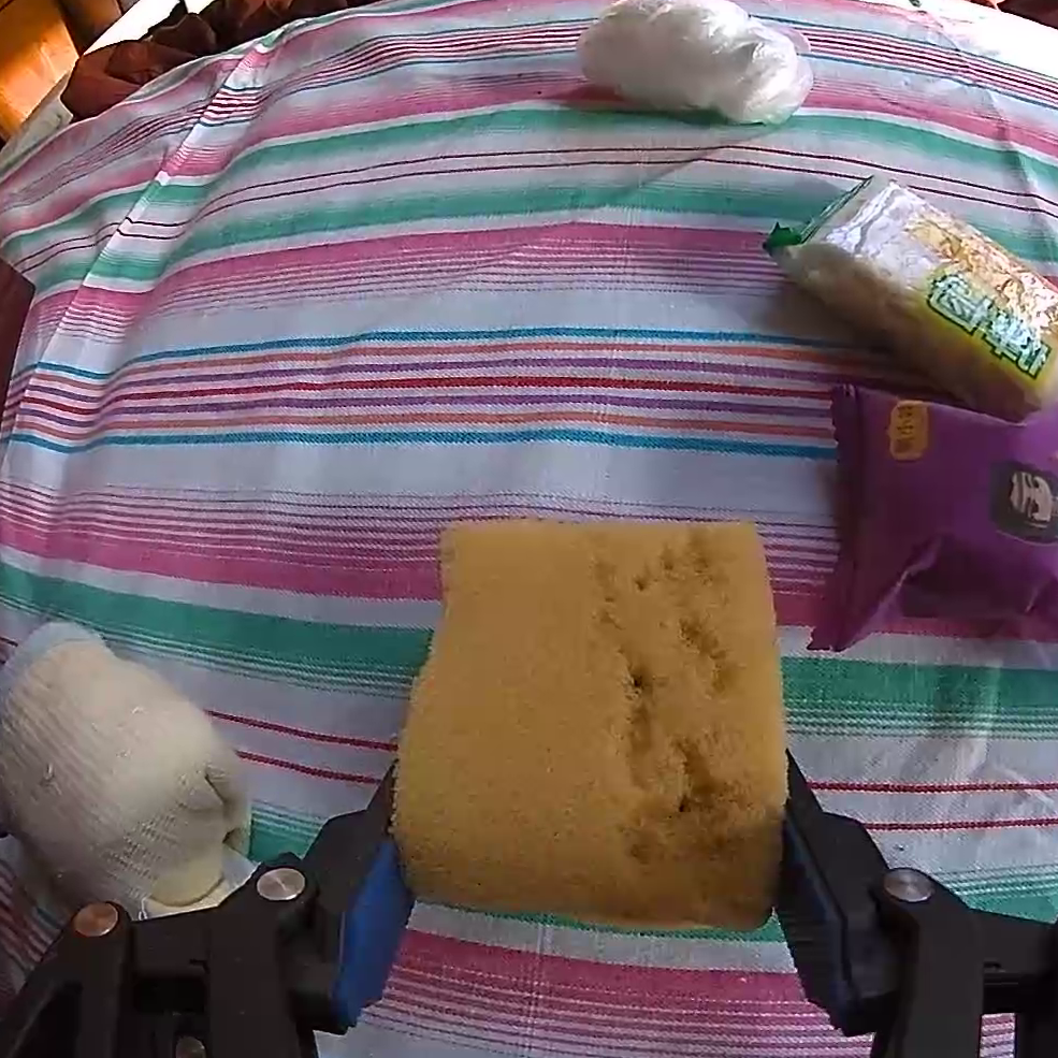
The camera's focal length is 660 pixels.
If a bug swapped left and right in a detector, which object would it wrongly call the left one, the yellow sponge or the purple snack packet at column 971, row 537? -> the purple snack packet
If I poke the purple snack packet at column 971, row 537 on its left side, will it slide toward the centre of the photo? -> no
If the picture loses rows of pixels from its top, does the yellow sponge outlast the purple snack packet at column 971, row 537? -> yes
